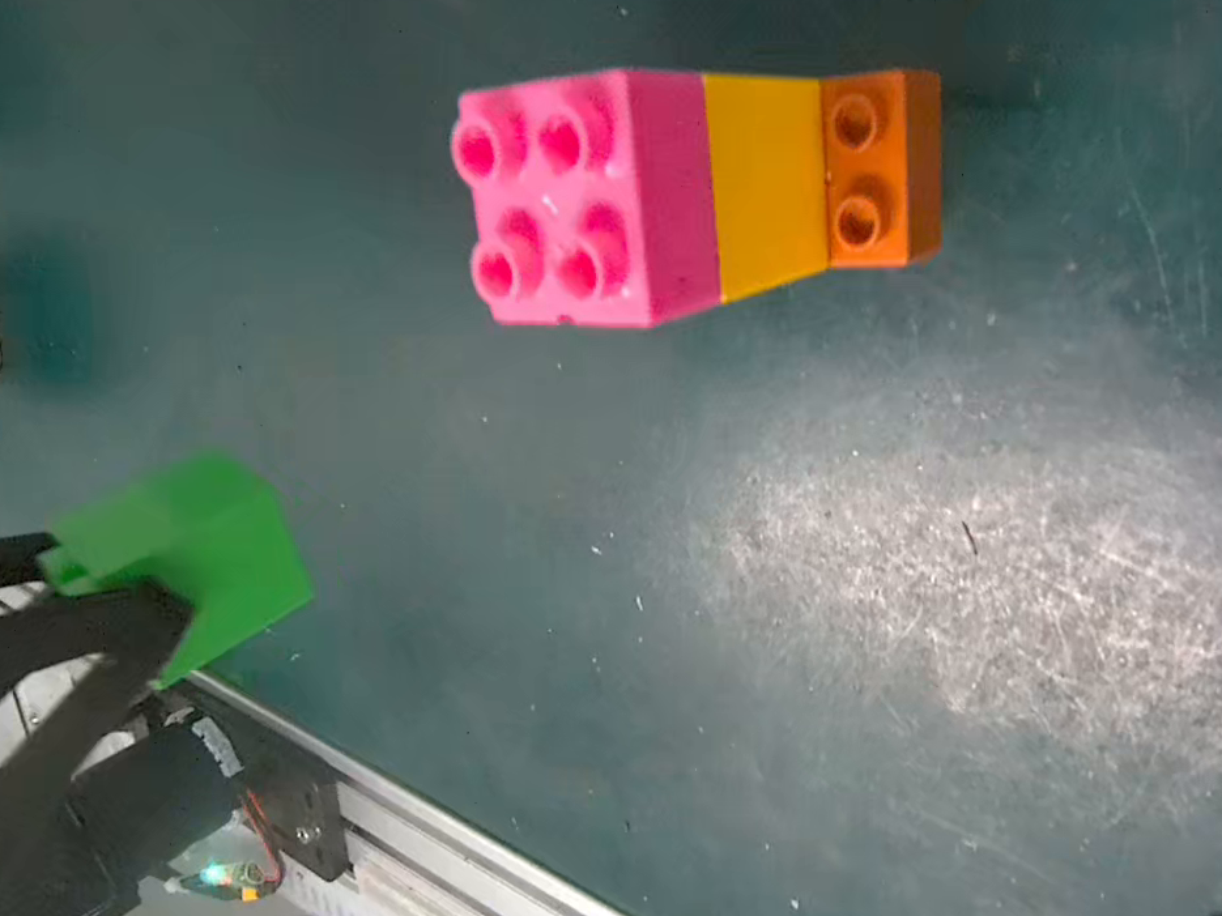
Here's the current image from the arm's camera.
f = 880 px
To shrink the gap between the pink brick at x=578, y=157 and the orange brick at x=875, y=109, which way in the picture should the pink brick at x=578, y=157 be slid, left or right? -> right
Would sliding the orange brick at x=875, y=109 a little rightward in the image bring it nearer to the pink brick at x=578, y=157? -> no
